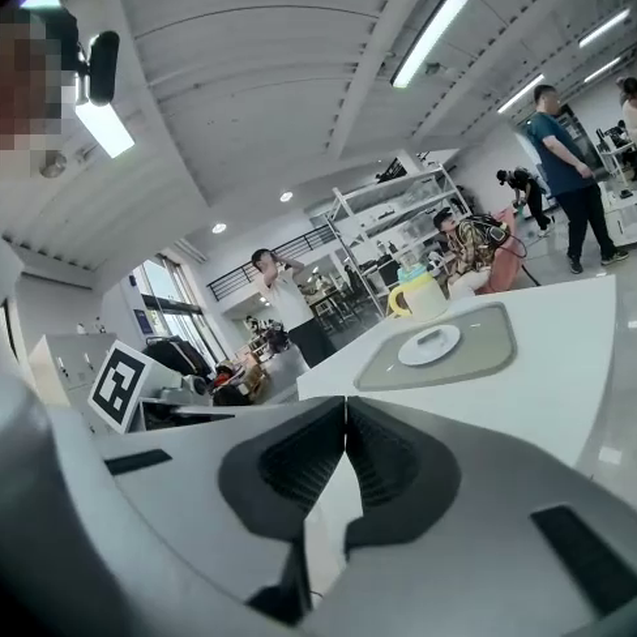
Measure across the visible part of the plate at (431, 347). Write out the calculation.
Actual span: about 15.5 cm
Opposite edges: (399, 361), (460, 330)
Span in pixels = sqrt((460 - 399)^2 + (361 - 330)^2) = 68 px
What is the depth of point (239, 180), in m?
2.18
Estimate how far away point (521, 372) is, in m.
0.22
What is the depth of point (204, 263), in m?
5.72
